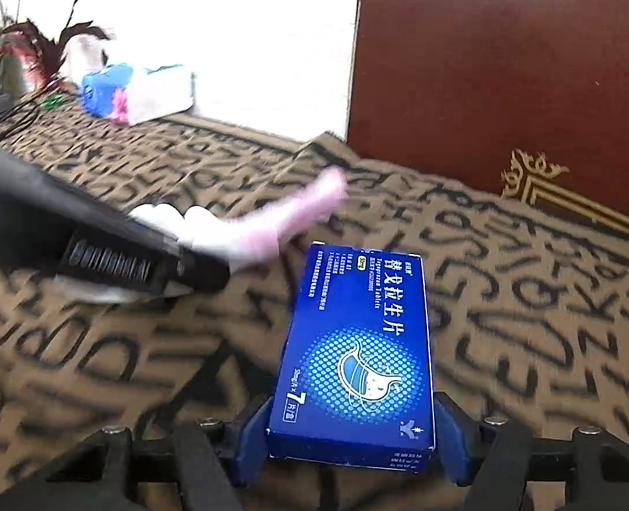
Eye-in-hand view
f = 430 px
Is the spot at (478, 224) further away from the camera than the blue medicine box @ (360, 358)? yes
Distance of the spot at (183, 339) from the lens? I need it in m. 0.195 metres
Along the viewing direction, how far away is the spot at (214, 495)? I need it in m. 0.064 metres
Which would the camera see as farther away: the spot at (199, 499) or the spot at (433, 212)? the spot at (433, 212)
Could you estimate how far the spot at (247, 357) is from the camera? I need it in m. 0.185 metres
